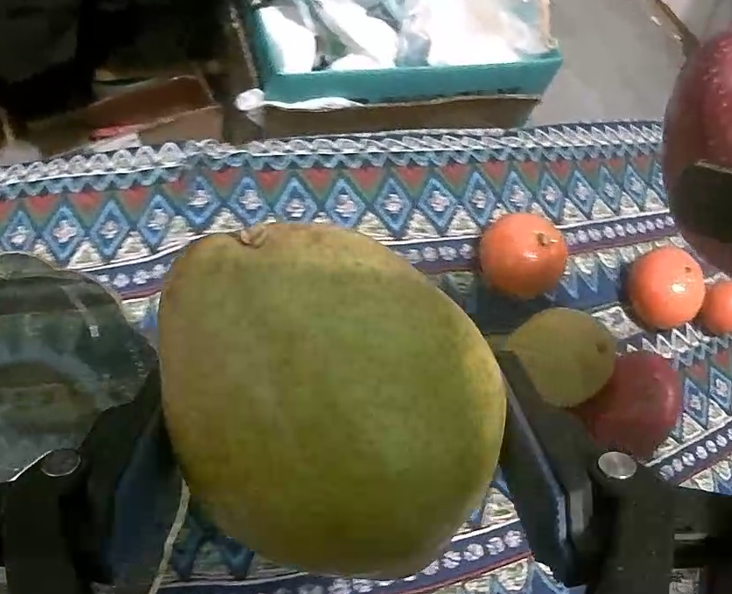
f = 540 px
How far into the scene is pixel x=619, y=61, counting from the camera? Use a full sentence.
The range from the camera to pixel x=619, y=61 is 124.0 centimeters.

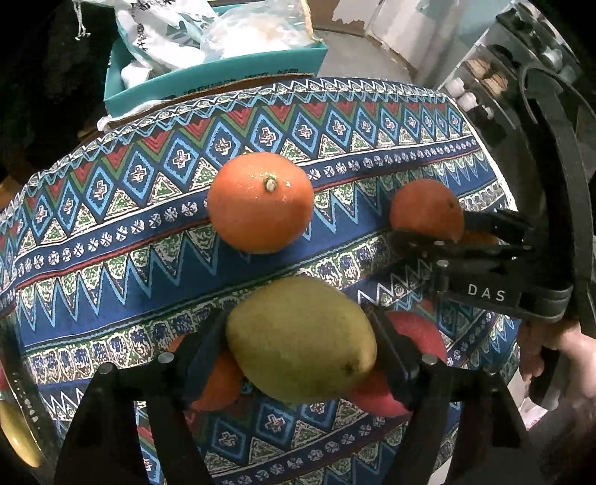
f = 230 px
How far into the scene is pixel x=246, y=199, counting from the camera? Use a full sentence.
The range from the camera to pixel x=246, y=199 is 11.1 centimeters.

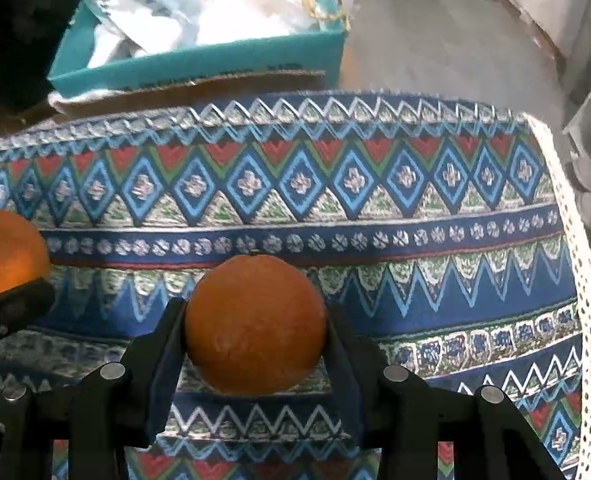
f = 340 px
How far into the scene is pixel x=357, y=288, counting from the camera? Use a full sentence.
The range from the camera to pixel x=357, y=288 is 20.6 centimeters.

